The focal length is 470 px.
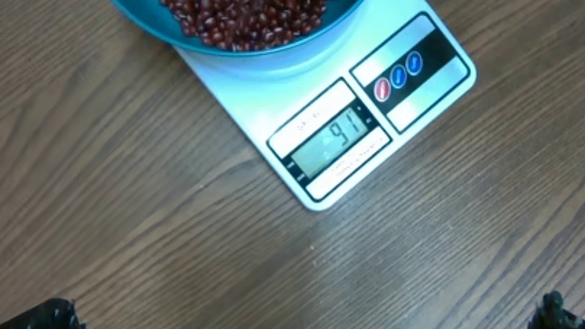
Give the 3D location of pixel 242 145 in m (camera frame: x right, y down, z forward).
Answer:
(-0.035, -0.013, 0.332)

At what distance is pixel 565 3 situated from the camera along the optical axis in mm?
338

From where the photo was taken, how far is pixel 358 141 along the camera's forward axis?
1.035 feet

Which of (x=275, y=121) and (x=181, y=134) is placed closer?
(x=275, y=121)

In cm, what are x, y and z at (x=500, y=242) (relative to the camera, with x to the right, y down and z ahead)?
(14.7, 5.5, 32.7)

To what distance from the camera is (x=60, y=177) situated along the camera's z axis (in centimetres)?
33.2

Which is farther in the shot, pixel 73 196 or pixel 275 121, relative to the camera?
pixel 73 196

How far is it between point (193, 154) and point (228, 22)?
9.7cm

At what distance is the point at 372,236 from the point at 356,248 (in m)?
0.014

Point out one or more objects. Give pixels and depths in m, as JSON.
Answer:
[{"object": "white scale", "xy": [351, 116], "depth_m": 0.315}]

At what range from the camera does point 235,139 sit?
33.3cm

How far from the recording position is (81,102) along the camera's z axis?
0.336 m

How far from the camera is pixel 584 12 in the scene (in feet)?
1.108

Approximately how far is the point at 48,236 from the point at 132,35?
15.2cm

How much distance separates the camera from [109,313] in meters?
0.325

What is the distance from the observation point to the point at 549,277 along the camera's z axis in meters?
0.325

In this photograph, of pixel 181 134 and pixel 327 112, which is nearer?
pixel 327 112

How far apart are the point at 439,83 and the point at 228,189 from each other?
16.3 centimetres
